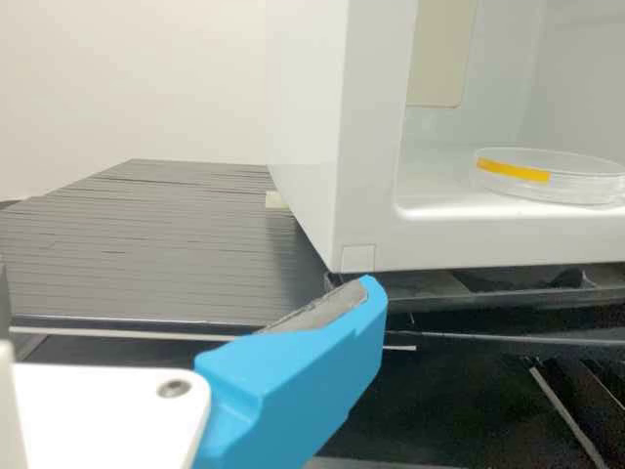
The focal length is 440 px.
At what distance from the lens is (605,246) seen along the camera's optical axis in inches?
10.28

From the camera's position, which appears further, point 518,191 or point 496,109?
point 496,109

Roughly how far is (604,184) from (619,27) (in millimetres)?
225

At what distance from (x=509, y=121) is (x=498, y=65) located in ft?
0.210

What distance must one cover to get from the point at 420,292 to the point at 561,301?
0.286 feet

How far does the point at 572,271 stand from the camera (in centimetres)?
27.0

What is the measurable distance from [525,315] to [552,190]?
7.8 cm

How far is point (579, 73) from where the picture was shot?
0.431 meters

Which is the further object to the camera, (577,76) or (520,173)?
(577,76)

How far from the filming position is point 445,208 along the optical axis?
0.250m

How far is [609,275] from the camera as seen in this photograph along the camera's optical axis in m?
0.274

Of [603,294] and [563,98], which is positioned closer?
[603,294]

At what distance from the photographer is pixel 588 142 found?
1.357 feet

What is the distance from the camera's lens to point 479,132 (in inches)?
20.46

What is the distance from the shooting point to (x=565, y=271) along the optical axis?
0.272 m

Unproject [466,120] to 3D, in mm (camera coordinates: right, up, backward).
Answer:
(179, 132, -515)

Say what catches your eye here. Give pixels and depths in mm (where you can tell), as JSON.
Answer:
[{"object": "yellow strip", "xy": [513, 171], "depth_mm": 273}, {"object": "smooth floor", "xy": [439, 180]}]

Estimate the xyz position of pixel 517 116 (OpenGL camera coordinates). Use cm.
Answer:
(23.8, 13.6, -51.4)
